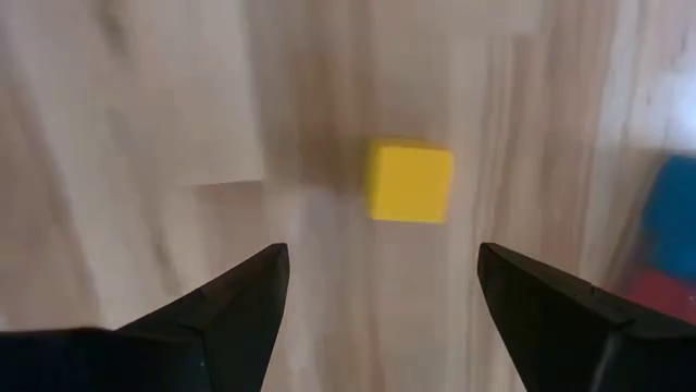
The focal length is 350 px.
Tell the distance of the fingers tips to the small yellow cube at x=410, y=182. -> 3.8 cm
